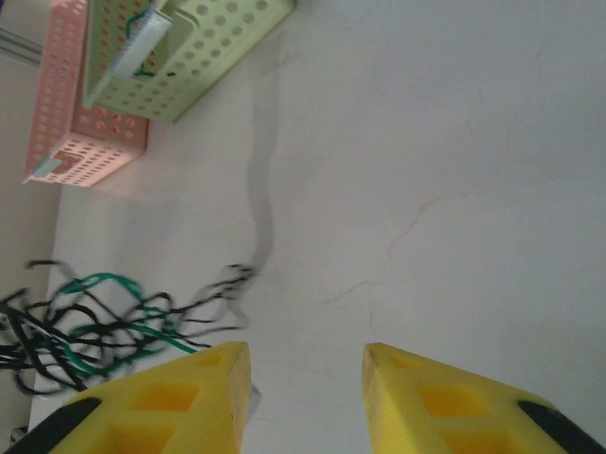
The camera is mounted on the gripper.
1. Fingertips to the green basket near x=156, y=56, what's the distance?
28 cm
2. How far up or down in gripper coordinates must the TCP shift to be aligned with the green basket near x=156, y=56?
up 6 cm
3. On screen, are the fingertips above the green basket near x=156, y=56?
no
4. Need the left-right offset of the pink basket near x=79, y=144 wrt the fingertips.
left 24 cm
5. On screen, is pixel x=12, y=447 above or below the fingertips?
below
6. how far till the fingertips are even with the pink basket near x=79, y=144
32 cm
